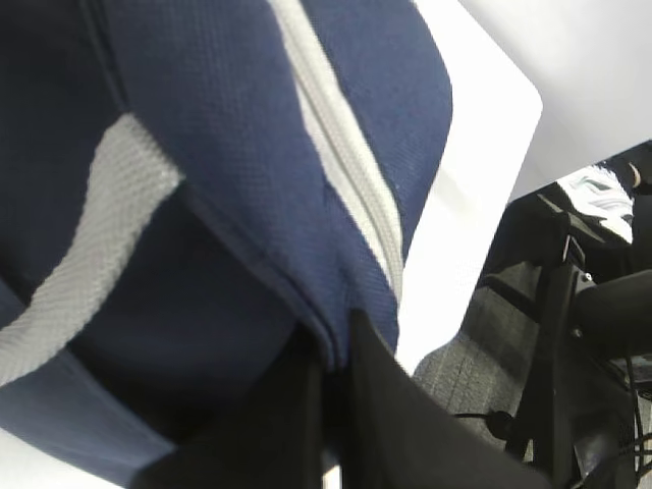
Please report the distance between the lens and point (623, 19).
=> 56.4 cm
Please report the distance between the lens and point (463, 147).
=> 47.5 cm
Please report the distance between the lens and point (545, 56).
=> 60.8 cm
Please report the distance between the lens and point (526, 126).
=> 54.7 cm
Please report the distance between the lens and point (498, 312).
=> 122.0 cm
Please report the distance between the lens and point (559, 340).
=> 45.4 cm
